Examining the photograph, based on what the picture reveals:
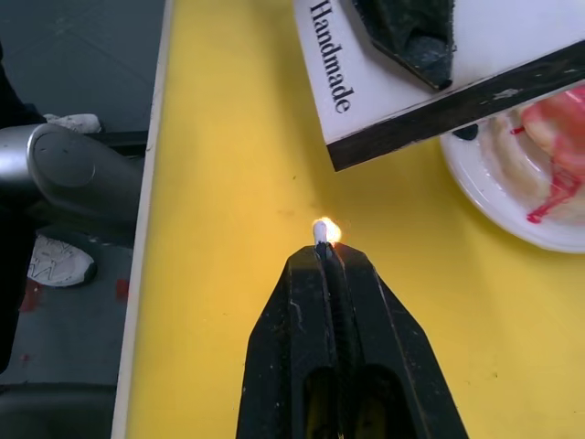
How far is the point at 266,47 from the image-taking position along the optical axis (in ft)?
0.738

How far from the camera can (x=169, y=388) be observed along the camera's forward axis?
0.146 m

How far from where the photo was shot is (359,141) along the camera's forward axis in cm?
12.0

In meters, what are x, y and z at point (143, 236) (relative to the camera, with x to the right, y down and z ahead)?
(-0.071, 0.007, 0.170)

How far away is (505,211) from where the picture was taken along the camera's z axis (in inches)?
7.22

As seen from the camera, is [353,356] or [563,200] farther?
[563,200]

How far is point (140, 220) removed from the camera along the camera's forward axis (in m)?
0.176

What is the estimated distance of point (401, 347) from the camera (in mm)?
63

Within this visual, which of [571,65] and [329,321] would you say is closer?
[329,321]

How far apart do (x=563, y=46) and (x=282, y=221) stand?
12.3cm

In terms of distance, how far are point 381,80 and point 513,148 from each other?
103 mm

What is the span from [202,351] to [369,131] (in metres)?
0.111

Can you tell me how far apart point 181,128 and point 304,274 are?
5.80 inches

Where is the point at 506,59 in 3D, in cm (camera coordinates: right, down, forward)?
(5.9, -4.5, 9.7)

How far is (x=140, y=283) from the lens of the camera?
0.526ft

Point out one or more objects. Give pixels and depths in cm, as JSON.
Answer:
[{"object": "match", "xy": [322, 231], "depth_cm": 11.6}]

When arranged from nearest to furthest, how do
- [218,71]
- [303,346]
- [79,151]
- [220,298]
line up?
[303,346]
[220,298]
[218,71]
[79,151]

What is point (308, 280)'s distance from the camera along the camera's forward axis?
75 millimetres
